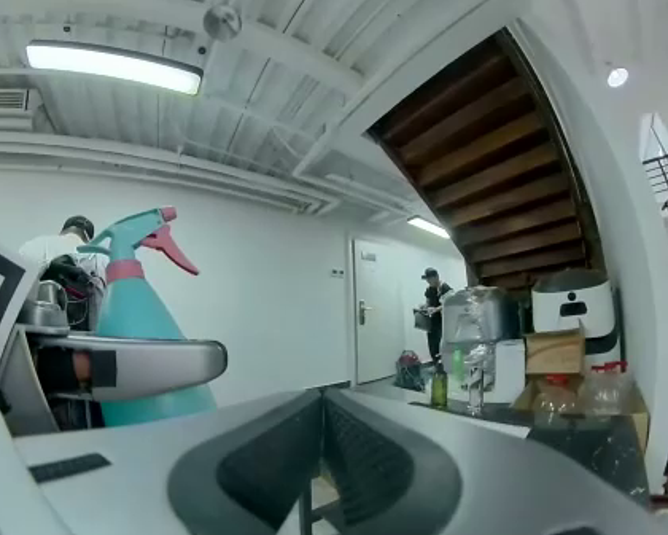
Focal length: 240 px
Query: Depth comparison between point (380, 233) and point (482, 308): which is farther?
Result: point (380, 233)
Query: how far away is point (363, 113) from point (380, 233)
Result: 7.5 ft
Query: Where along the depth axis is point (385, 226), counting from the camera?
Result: 12.7 ft
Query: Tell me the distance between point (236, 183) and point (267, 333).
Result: 5.2 ft
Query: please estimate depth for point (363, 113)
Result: 5.3 ft
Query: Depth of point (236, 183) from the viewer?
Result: 7.4 ft
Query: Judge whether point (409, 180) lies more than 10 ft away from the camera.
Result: no
